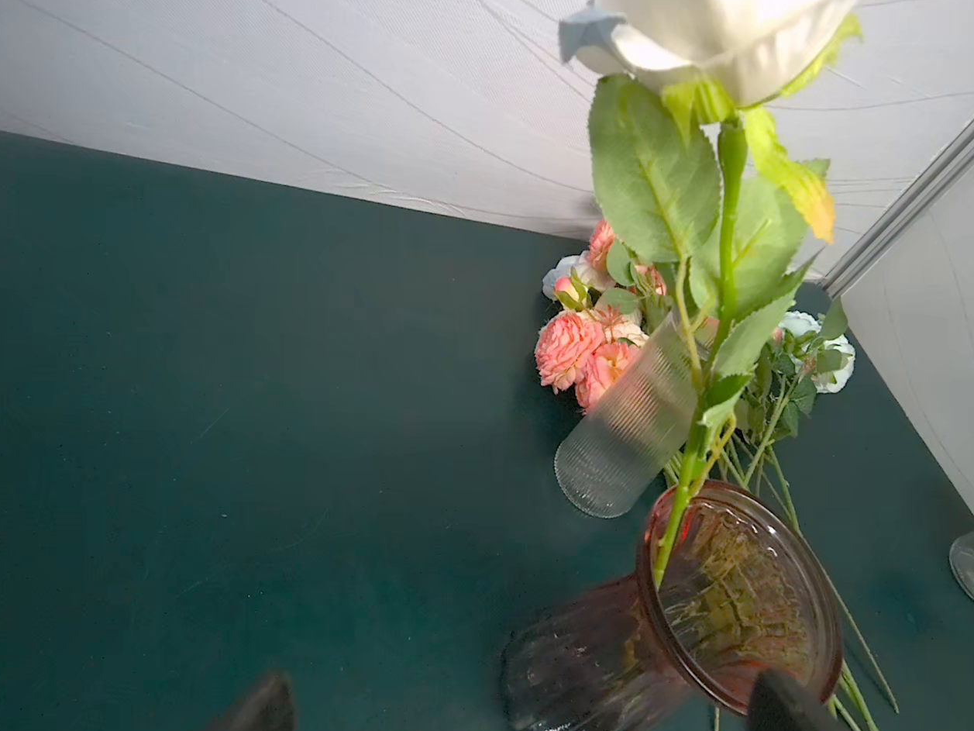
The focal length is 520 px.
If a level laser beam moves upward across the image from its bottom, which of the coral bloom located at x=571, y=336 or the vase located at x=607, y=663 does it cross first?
the vase

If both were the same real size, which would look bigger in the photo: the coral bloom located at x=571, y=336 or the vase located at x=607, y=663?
the vase

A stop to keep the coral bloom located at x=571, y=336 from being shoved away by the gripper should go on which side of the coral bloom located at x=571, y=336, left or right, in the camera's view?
right

